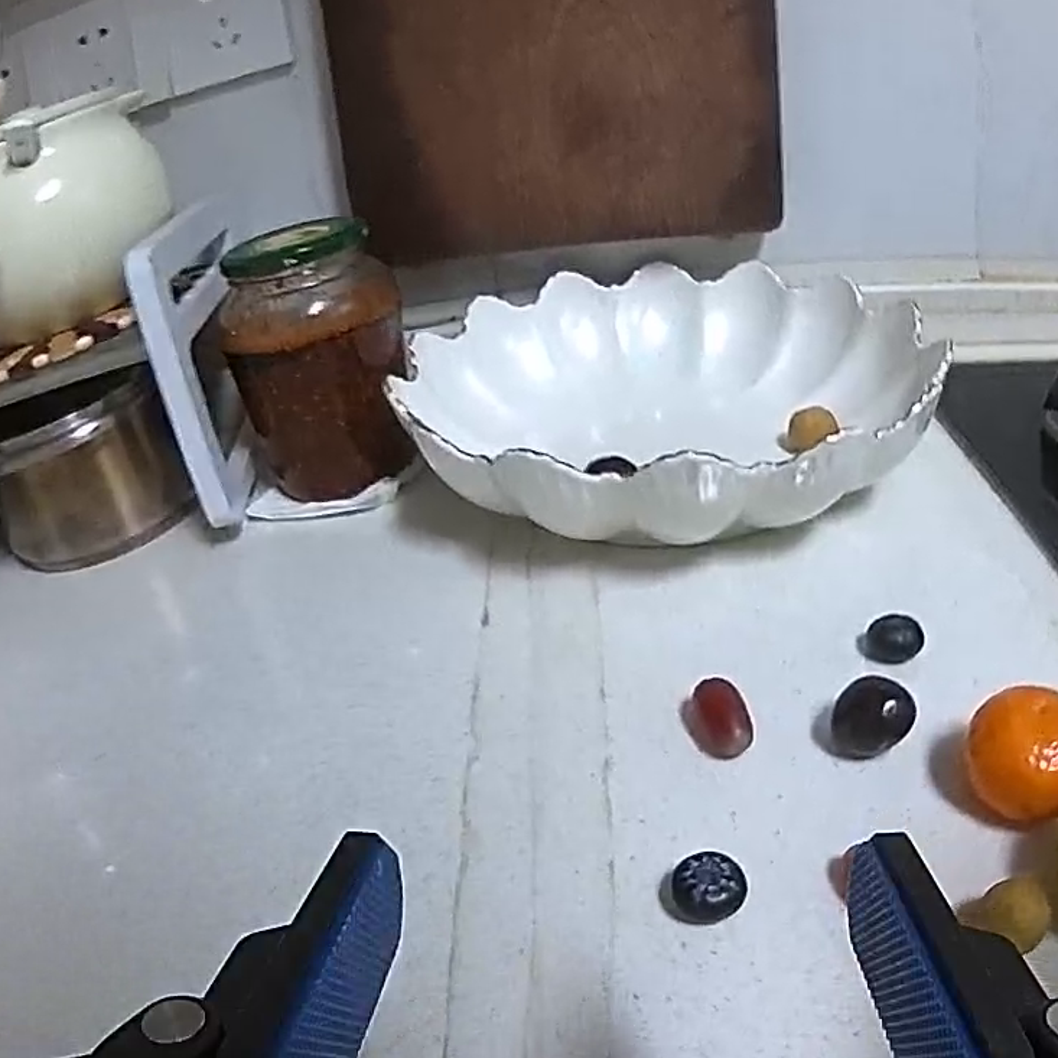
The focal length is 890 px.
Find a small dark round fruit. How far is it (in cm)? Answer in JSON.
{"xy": [869, 718], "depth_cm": 28.5}
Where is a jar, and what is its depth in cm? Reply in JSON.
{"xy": [309, 326], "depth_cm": 41.1}
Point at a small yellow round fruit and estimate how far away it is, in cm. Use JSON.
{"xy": [1006, 905], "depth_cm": 22.0}
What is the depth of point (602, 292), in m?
0.541
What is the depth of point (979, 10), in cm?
44.9
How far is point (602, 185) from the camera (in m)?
0.493
